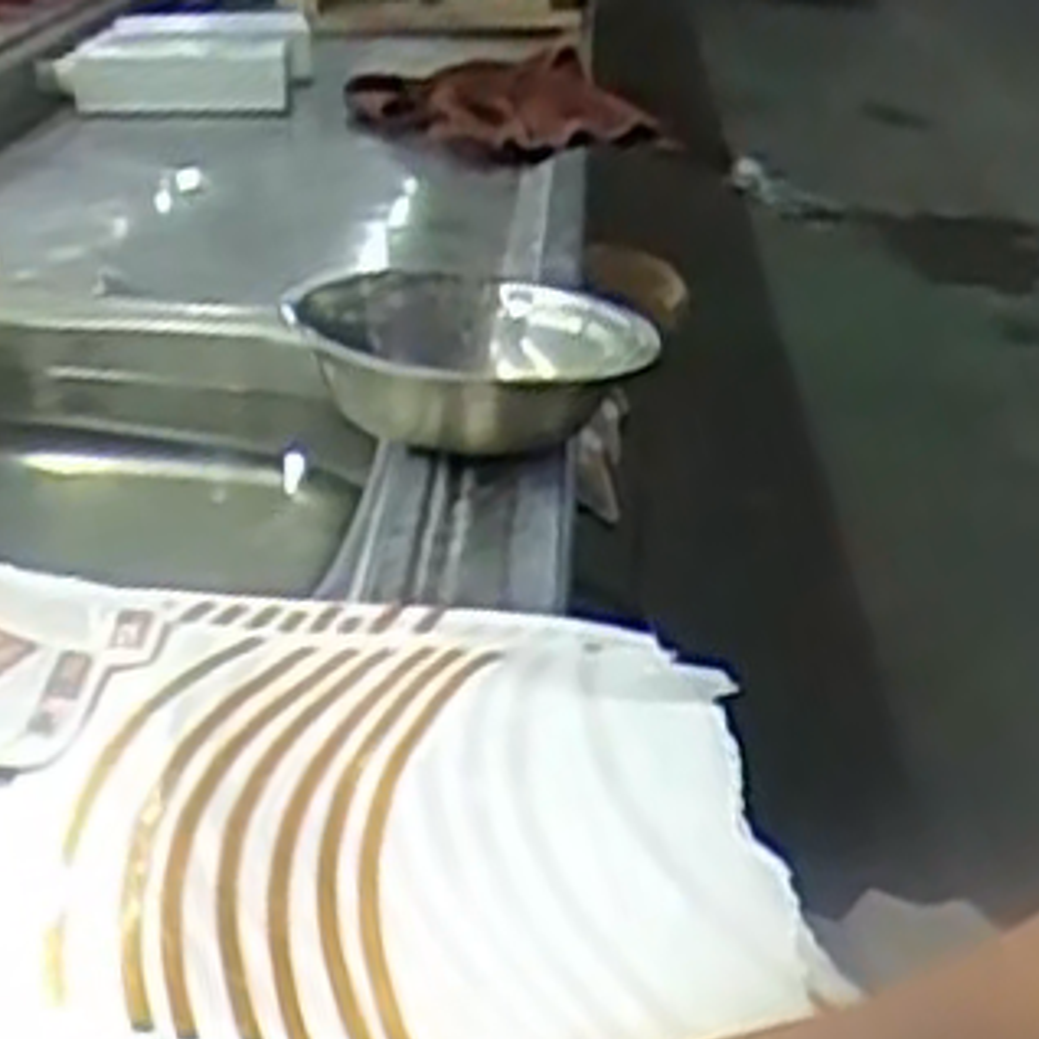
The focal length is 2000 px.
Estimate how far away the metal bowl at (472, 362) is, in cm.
89.4
